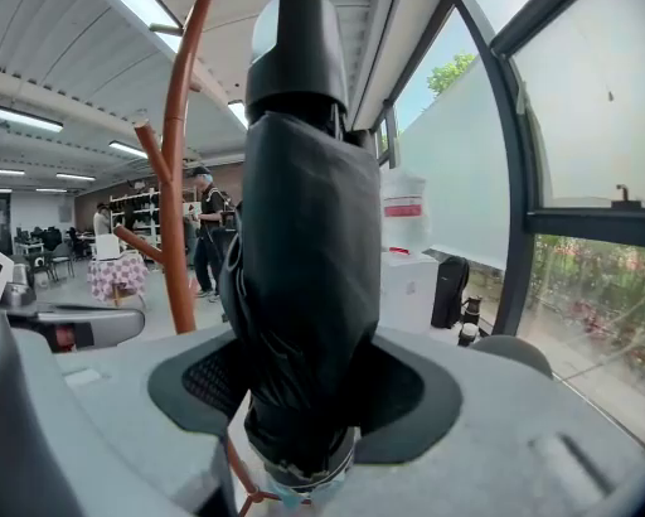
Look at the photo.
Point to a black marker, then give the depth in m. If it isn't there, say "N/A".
N/A
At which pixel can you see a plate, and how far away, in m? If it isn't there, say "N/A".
N/A
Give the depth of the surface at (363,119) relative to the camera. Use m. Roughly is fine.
2.5 metres
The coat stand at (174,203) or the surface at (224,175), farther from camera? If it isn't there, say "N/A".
the surface at (224,175)
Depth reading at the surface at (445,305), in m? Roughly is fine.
1.1 metres
